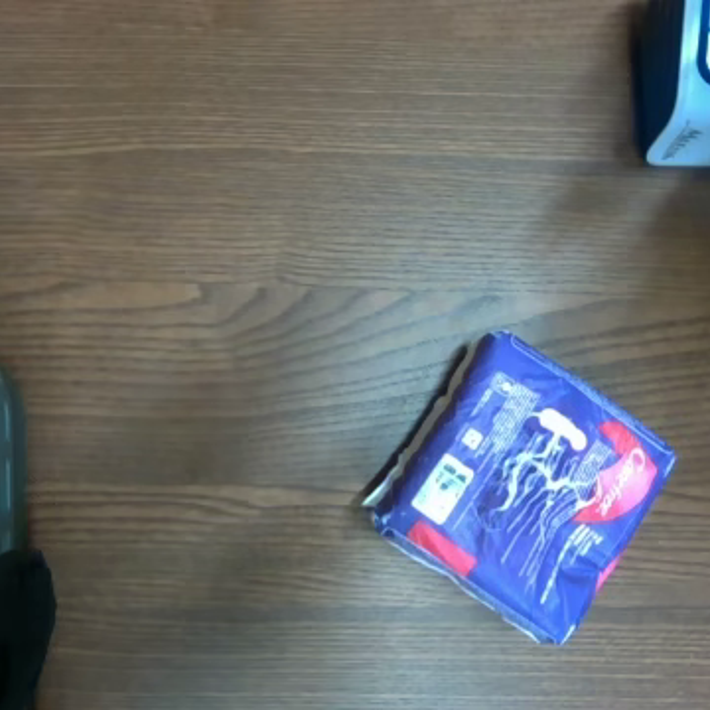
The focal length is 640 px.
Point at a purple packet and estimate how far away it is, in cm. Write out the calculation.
Pixel: (513, 499)
Edges: (458, 583), (590, 386)
Size in the image = √((590 - 458)² + (583 - 386)²) = 237 px
True size ≈ 12.7 cm
Depth = focal length × true size / size in the image = 640 × 12.7 / 237 = 34.3 cm
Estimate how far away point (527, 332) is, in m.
0.411
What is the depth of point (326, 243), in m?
0.409
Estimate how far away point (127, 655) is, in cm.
37.5
